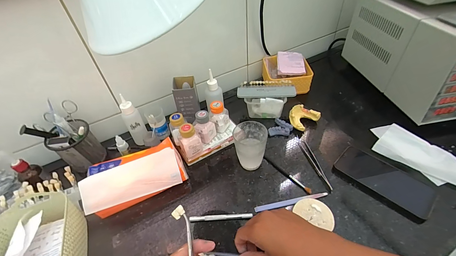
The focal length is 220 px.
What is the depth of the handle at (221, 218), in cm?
40.5
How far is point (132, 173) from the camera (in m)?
0.411
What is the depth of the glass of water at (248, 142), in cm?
46.5
